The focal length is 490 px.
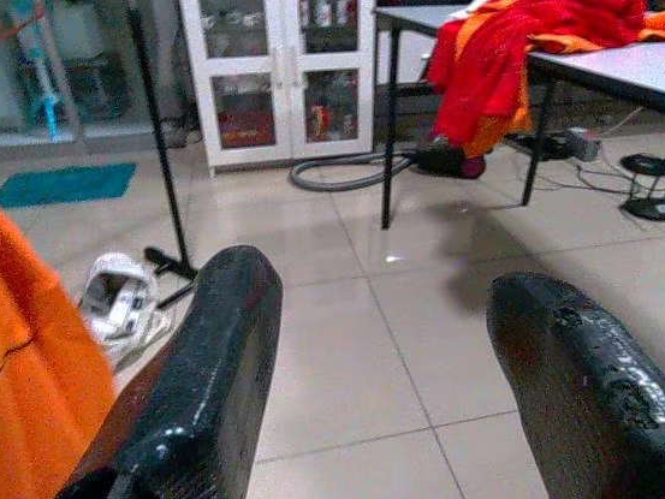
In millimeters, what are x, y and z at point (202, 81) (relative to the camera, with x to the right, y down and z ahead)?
(-439, -571, 1648)

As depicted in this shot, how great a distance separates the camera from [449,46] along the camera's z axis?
0.912 metres

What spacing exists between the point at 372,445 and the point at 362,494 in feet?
0.306

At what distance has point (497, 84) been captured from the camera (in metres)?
0.769

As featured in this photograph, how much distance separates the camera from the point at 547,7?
2.542 feet

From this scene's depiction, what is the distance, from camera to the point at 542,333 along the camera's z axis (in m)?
0.077

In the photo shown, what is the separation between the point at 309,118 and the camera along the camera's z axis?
1.763 metres

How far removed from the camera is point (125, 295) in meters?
1.146

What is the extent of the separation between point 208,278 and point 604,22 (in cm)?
89.8

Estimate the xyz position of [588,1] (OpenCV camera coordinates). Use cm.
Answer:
(42.2, -40.7, 76.7)

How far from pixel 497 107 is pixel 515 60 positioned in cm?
7.6

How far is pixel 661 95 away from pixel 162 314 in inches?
42.16

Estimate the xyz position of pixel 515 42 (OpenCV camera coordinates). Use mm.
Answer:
(290, -328, 746)

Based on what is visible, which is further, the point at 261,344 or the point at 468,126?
the point at 468,126

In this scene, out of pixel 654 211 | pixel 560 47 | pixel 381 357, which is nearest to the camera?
pixel 560 47

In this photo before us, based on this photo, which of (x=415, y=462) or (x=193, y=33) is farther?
(x=193, y=33)

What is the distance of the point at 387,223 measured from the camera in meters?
1.472

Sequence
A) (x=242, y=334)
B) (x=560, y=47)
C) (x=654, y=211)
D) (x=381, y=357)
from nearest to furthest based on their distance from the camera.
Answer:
(x=242, y=334) → (x=560, y=47) → (x=381, y=357) → (x=654, y=211)

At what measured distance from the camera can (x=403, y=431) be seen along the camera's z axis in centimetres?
92.2

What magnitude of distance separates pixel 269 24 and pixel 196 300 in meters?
1.704

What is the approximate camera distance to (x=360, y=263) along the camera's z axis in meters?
1.346

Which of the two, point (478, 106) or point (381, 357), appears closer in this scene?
point (478, 106)

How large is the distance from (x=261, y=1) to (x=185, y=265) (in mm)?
903
